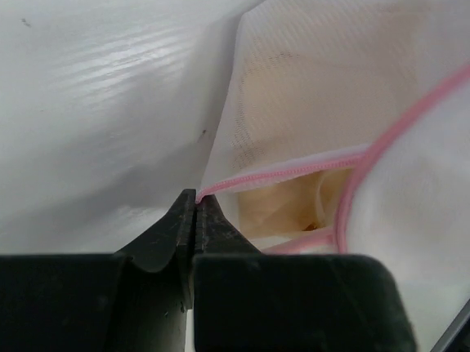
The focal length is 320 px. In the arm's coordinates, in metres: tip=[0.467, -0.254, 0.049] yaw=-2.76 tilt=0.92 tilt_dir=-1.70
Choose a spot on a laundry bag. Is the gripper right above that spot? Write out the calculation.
Laundry bag: pixel (351, 45)
Spot straight below the gripper: (168, 184)
Error right in the image ≈ 0.112 m
Error up in the image ≈ 0.081 m
Image right, in the arm's axes = (cos(yaw), sin(yaw)) = (cos(-2.76), sin(-2.76)) = (-0.928, -0.372)
Image up, in the arm's axes = (-sin(yaw), cos(yaw)) = (0.372, -0.928)
Move = error right × image right + error up × image up = 0.112 × (-0.928, -0.372) + 0.081 × (0.372, -0.928) = (-0.074, -0.117) m
New position = tip + move = (0.467, -0.254) + (-0.074, -0.117) = (0.393, -0.371) m
Length of the move = √((-0.074)² + (-0.117)²) = 0.138 m
Lined up (within 0.02 m)? 0.138 ≥ 0.02, so no
